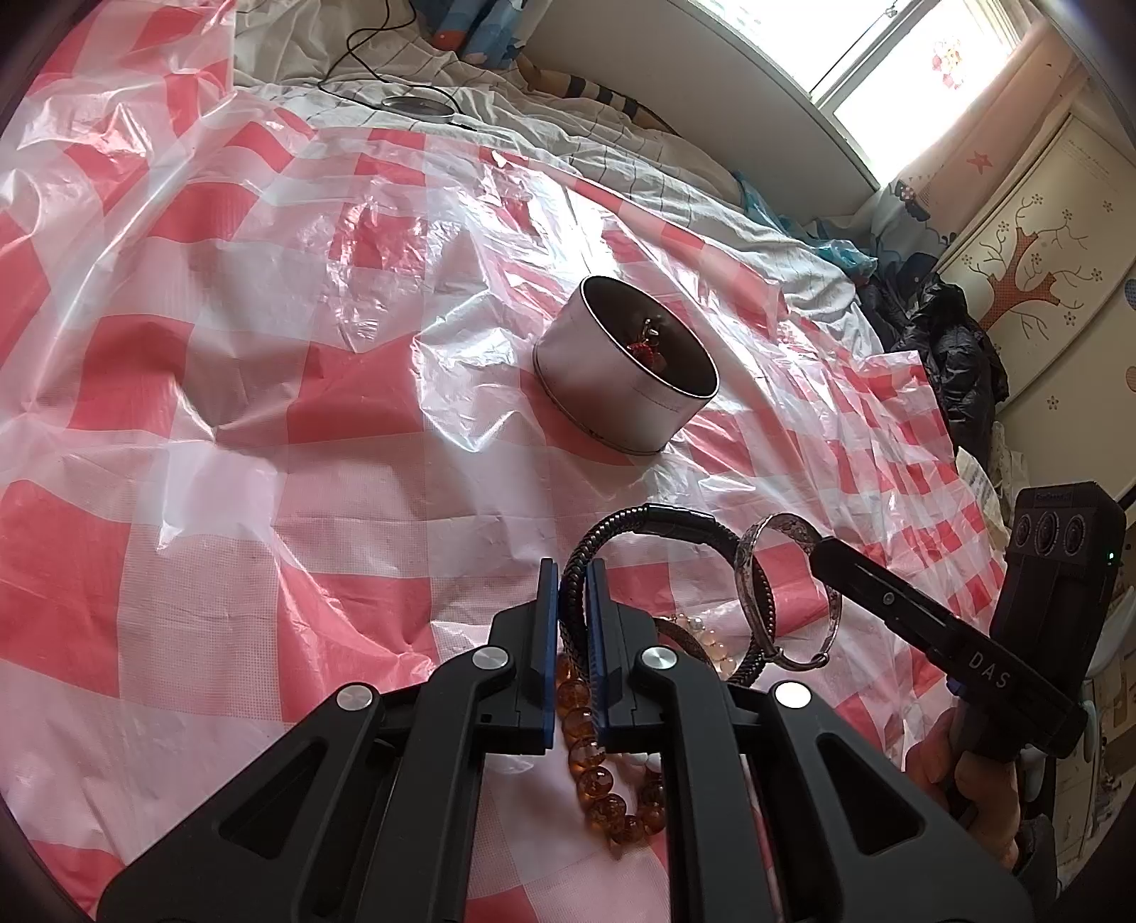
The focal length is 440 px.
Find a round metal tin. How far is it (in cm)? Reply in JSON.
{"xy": [625, 370], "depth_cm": 19.8}
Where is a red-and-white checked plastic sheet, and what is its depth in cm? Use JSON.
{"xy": [235, 441], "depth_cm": 13.7}
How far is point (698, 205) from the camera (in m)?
0.643
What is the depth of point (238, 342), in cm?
14.1
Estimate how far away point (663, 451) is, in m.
0.251
